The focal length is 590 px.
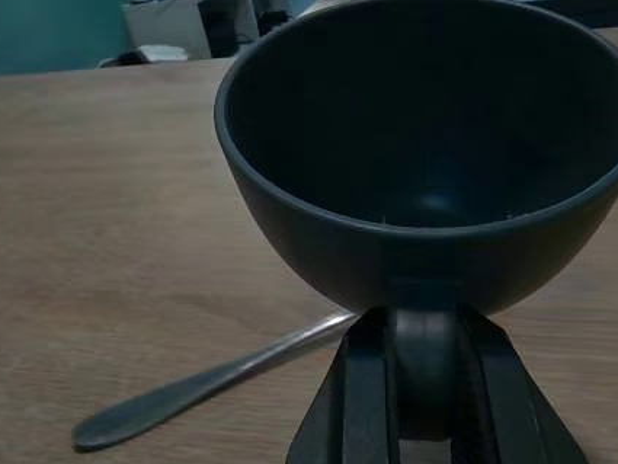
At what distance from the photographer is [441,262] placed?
9.5cm

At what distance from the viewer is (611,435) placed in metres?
0.175

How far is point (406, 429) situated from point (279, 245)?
41 mm

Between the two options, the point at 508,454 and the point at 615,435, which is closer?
the point at 508,454

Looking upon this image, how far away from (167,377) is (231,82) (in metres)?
0.149

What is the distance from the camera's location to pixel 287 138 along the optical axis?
148mm

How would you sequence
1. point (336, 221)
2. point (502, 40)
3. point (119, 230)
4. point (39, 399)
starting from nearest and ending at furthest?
point (336, 221) → point (502, 40) → point (39, 399) → point (119, 230)

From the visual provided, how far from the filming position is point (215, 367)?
9.13 inches

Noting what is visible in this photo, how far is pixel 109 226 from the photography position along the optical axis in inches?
13.84

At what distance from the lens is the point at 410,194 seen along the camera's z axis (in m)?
0.172

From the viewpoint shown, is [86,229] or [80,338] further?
[86,229]

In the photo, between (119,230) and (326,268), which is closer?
(326,268)

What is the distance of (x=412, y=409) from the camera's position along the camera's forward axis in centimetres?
9.2

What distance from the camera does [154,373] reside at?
24.0 centimetres

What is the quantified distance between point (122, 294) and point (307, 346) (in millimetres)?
107

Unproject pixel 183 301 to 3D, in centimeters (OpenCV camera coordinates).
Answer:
(-5.7, 3.2, 27.7)

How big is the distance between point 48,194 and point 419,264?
0.361m

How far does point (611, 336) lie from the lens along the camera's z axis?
207 millimetres

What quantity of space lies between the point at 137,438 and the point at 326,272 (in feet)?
0.456

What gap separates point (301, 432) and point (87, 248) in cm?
28.5

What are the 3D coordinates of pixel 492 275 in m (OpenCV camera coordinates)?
(0.031, 0.007, 0.099)

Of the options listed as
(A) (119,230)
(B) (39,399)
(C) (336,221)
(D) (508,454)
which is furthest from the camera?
(A) (119,230)

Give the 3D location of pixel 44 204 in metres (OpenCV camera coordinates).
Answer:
(-0.166, -0.017, 0.390)
